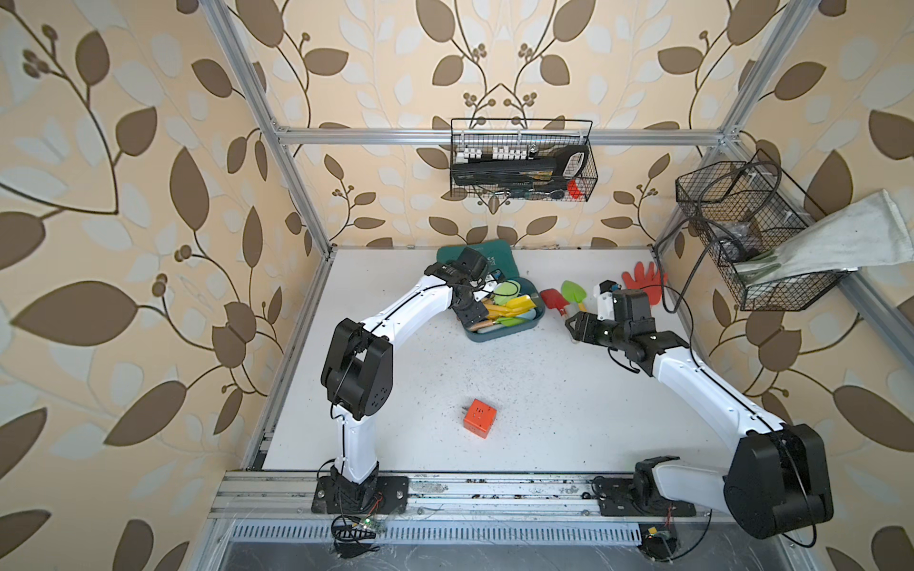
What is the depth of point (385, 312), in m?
0.557
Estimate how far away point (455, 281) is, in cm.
65.3
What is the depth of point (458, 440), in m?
0.836
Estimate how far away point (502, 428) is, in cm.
85.0
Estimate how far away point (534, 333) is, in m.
1.019
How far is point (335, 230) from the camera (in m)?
1.218
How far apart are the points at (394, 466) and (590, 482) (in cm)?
44.3
